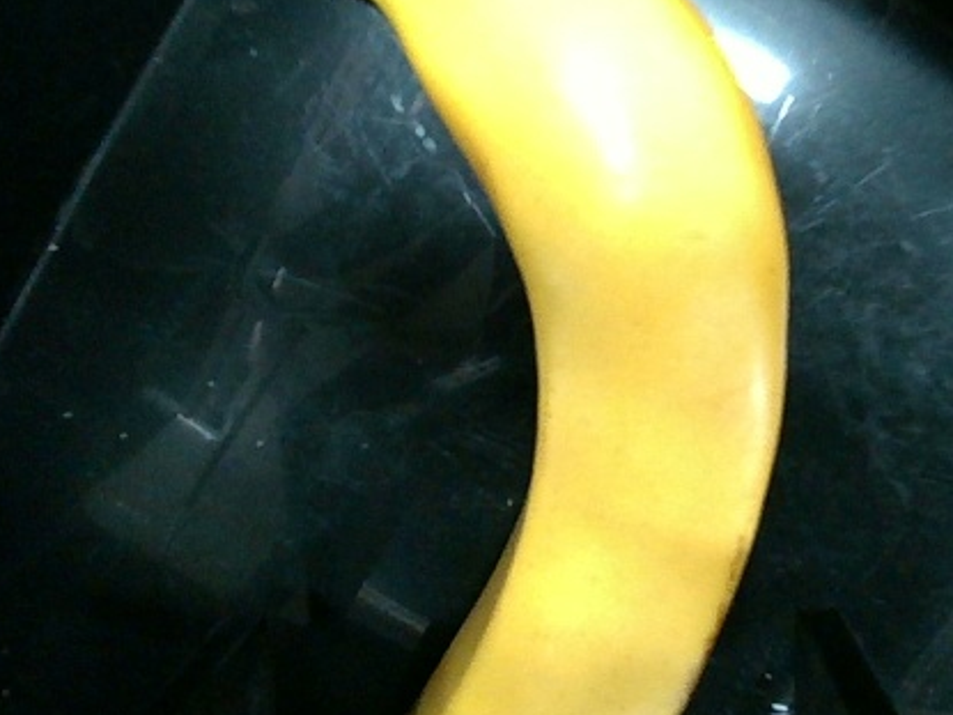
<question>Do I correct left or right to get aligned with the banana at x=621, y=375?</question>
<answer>Right</answer>
